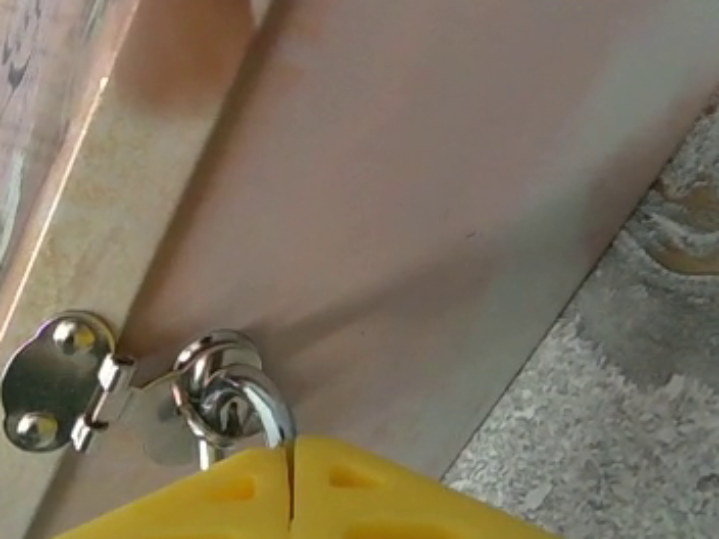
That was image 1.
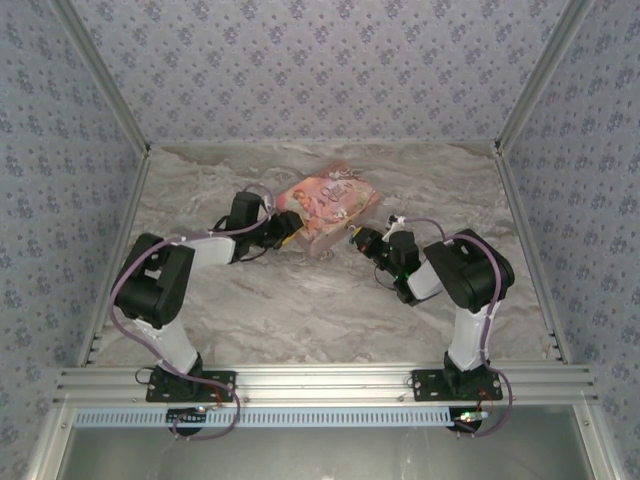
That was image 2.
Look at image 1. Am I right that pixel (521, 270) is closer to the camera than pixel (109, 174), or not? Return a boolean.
False

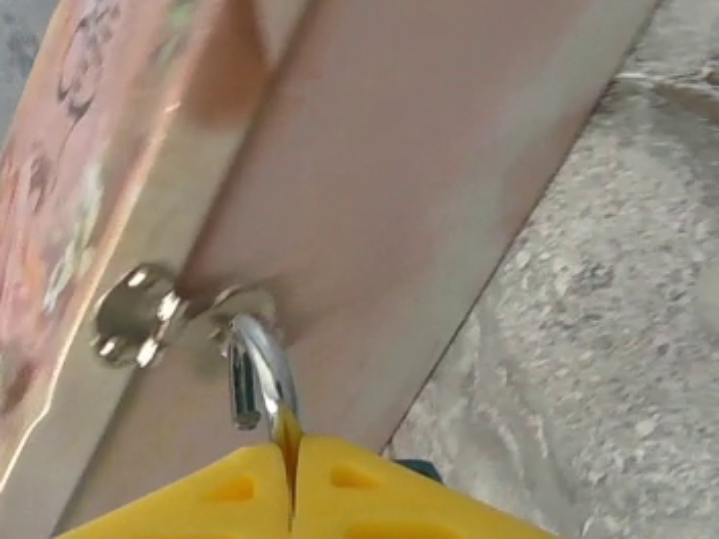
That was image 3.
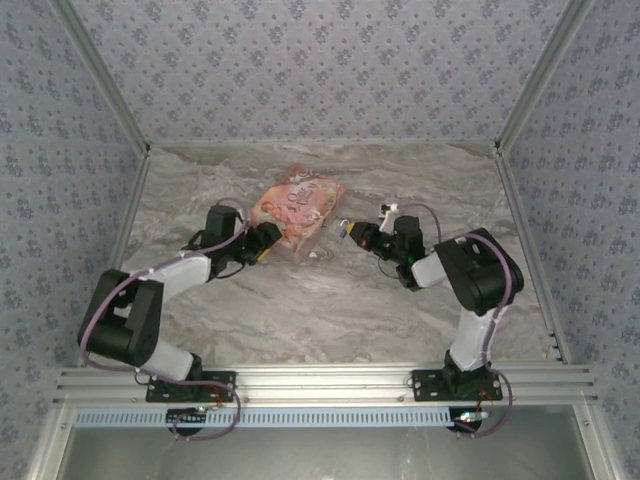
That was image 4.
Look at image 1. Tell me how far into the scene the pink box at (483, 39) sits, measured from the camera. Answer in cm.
9.7

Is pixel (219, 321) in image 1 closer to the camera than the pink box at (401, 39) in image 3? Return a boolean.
True

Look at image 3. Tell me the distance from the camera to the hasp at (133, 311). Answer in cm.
14.7

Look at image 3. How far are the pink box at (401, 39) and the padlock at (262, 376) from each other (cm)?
7.2

